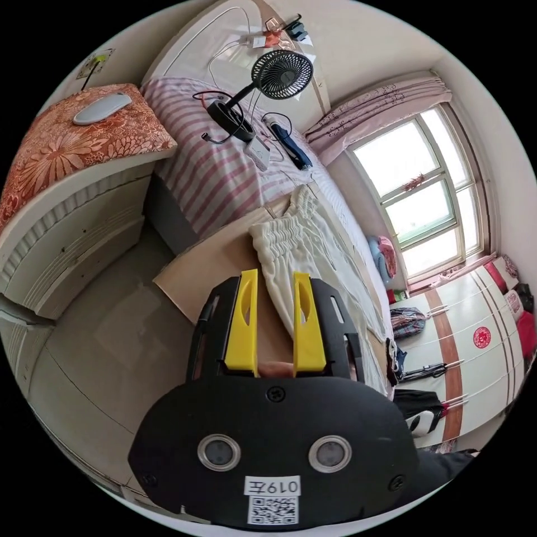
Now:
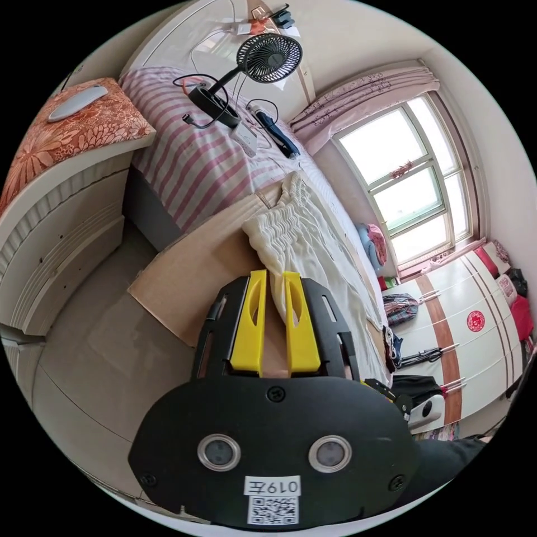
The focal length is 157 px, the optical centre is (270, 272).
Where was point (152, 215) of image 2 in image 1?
[170, 218]
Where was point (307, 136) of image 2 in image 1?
[321, 147]
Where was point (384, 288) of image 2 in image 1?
[392, 301]
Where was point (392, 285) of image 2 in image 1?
[401, 298]
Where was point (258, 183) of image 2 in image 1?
[268, 197]
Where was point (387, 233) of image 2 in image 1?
[398, 246]
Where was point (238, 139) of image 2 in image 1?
[251, 154]
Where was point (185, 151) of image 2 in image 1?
[204, 164]
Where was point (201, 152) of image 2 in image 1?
[217, 166]
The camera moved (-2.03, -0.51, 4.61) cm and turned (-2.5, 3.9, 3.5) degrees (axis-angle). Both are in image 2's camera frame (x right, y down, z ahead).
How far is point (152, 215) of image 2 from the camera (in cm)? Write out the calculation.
Same point in image 1: (170, 218)
Lens distortion: too large to triangulate
Depth by eye ~ 55.8 cm
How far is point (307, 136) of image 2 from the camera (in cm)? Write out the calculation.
Same point in image 1: (321, 147)
Lens distortion: too large to triangulate
Depth by eye ~ 188.7 cm
